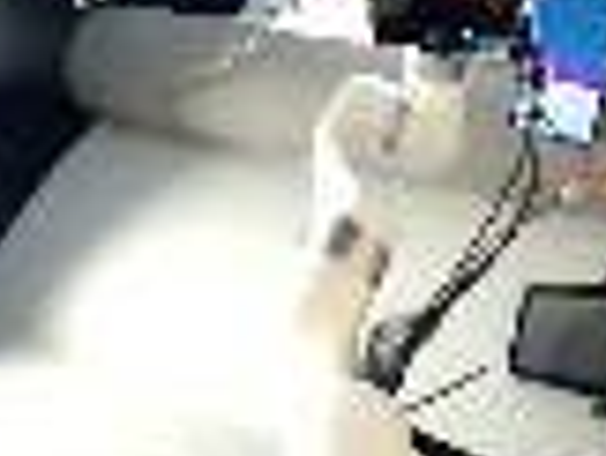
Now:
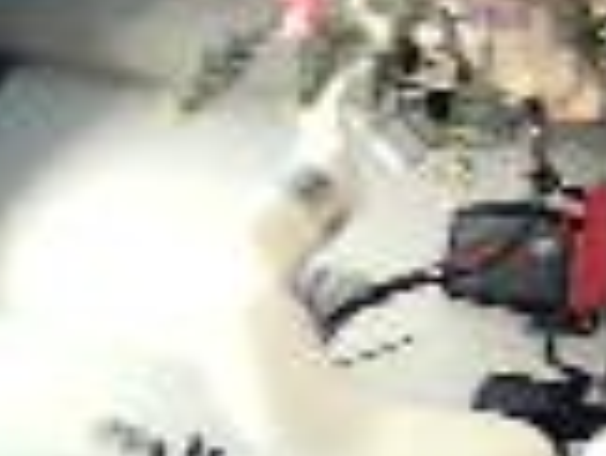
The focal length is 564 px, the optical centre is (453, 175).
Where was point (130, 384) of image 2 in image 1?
[187, 444]
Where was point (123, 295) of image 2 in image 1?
[186, 355]
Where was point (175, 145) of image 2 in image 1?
[245, 208]
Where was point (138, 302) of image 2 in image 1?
[201, 364]
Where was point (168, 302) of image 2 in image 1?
[231, 366]
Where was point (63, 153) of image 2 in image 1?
[136, 211]
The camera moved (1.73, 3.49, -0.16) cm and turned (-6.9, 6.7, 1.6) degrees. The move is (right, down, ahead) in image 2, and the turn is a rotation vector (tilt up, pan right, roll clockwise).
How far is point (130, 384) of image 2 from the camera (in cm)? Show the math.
Match in image 1: (187, 444)
Lens distortion: too large to triangulate
Depth ≈ 169.9 cm
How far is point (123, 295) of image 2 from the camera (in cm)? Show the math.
Match in image 1: (186, 355)
Lens distortion: too large to triangulate
Depth ≈ 196.4 cm
